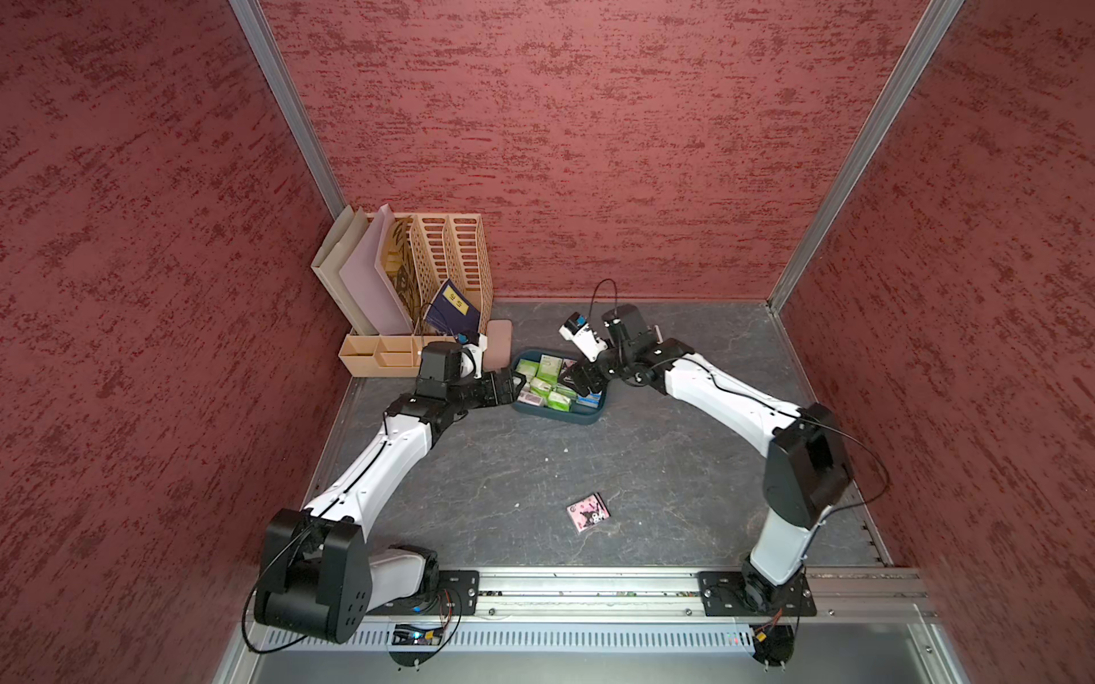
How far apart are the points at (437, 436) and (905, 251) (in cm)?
94.0
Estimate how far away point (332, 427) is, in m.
1.022
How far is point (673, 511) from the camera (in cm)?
85.8
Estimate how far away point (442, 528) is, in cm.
82.9
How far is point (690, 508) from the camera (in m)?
0.860
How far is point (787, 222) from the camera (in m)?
1.064
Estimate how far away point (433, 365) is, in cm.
65.0
